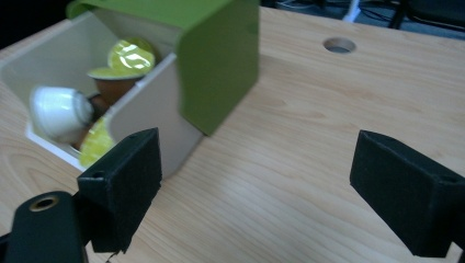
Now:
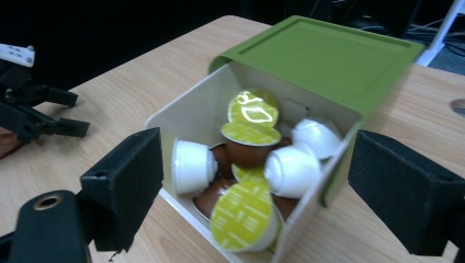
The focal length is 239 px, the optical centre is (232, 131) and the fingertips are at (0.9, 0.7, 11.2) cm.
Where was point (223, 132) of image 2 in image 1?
[89, 73]
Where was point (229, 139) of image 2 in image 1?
[95, 78]
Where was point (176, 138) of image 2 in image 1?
[38, 85]
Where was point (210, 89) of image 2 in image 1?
[77, 40]
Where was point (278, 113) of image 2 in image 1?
[154, 58]
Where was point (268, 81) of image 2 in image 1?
[139, 28]
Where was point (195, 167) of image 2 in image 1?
[60, 107]
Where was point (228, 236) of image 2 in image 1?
[89, 157]
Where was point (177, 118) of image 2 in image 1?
[41, 68]
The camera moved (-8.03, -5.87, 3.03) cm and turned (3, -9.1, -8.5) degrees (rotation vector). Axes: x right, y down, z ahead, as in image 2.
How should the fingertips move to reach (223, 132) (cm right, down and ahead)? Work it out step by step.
Match in image 1: (89, 73)
Lens distortion: small
With the camera's turn undone = (89, 73) rotated by (-3, 9.1, 8.5) degrees = (146, 74)
Parallax in x = 146 - 223 = -77 px
Pixels from centre = 146 - 232 = -86 px
Depth = (focal length * move right - pixels from centre * move ahead) / parallax = (239 * (-8.03) - (-86) * 3.03) / (-77) = (-1919.17 - (-260.58)) / (-77) = -1658.59 / (-77) = 21.5 cm
Right of the camera = (x - centre x) * depth / focal length = (223 - 232) * 21.5 / 239 = -0.8 cm
Down from the camera = (y - centre y) * depth / focal length = (132 - 131) * 21.5 / 239 = 0.1 cm
Offset = (right, down, depth) - fingertips = (-0.8, 0.1, 21.5) - (0.9, 0.7, 11.2) = (-1.7, -0.6, 10.3) cm
If I closed now, would that point be between the fingertips? no
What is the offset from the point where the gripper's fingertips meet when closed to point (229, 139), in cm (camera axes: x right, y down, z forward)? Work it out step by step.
Match in image 1: (95, 78)
Lens distortion: small
With the camera's turn undone = (95, 78) rotated by (-3, 9.1, 8.5) degrees = (150, 79)
Parallax in x = 150 - 229 = -79 px
Pixels from centre = 150 - 232 = -82 px
Depth = (focal length * move right - pixels from centre * move ahead) / parallax = (239 * (-8.03) - (-82) * 3.03) / (-79) = (-1919.17 - (-248.46)) / (-79) = -1670.71 / (-79) = 21.1 cm
Right of the camera = (x - centre x) * depth / focal length = (229 - 232) * 21.1 / 239 = -0.3 cm
Down from the camera = (y - centre y) * depth / focal length = (139 - 131) * 21.1 / 239 = 0.7 cm
Offset = (right, down, depth) - fingertips = (-0.3, 0.7, 21.1) - (0.9, 0.7, 11.2) = (-1.2, 0.0, 9.9) cm
If I closed now, would that point be between the fingertips? no
